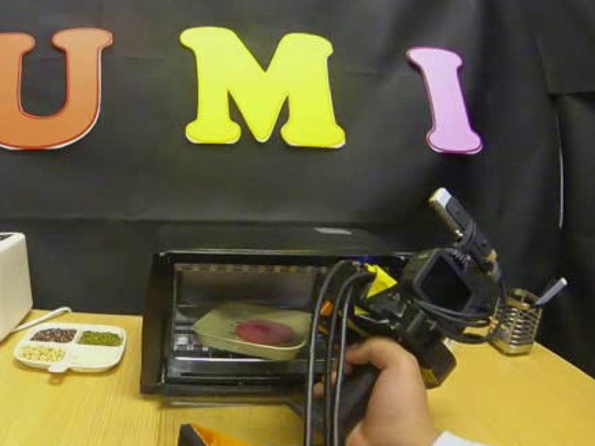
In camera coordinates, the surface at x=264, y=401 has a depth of 0.47 m.
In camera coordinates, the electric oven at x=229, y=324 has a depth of 0.54 m.
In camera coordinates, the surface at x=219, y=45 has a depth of 0.82 m.
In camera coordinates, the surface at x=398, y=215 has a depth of 0.94 m.
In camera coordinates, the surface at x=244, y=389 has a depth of 0.47 m.
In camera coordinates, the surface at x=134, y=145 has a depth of 0.76 m.
